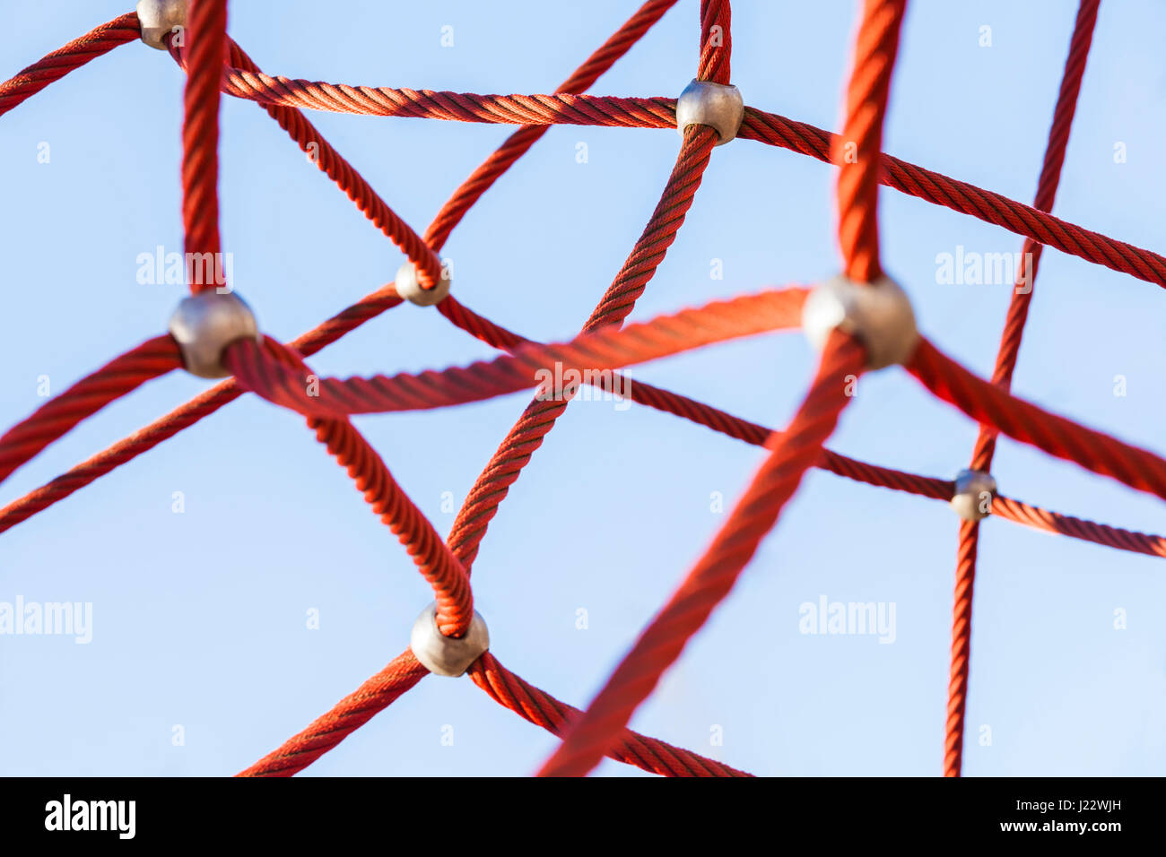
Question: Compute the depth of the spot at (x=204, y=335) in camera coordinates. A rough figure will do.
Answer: ~83 centimetres

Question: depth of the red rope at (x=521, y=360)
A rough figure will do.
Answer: ~79 centimetres

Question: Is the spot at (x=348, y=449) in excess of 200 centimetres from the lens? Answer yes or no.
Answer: no

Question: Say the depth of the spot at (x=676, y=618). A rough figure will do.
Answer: ~69 centimetres

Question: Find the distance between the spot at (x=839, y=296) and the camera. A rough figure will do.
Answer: ~73 centimetres

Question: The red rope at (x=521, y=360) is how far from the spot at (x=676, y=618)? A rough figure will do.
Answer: ~16 centimetres

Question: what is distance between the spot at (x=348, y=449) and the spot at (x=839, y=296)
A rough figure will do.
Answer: ~29 centimetres

